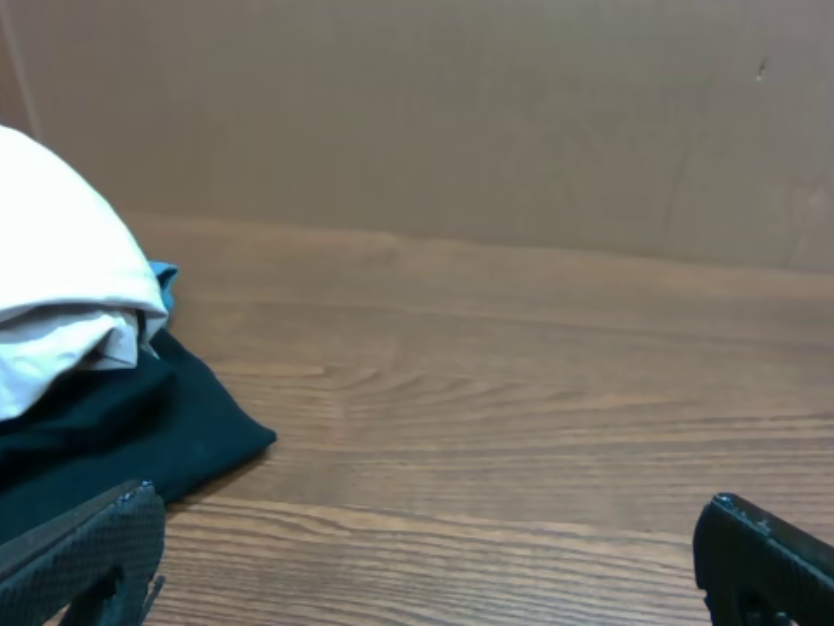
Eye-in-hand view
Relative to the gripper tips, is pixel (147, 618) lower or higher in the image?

lower

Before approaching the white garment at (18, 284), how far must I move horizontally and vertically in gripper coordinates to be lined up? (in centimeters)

18.0cm to the left, 2.2cm down

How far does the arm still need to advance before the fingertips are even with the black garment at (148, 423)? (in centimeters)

16.5cm

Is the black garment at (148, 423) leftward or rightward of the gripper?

left

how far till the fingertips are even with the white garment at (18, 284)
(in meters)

0.151m

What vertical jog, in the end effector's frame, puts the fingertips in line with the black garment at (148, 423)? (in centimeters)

10.6cm down

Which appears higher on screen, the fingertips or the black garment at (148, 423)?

the black garment at (148, 423)

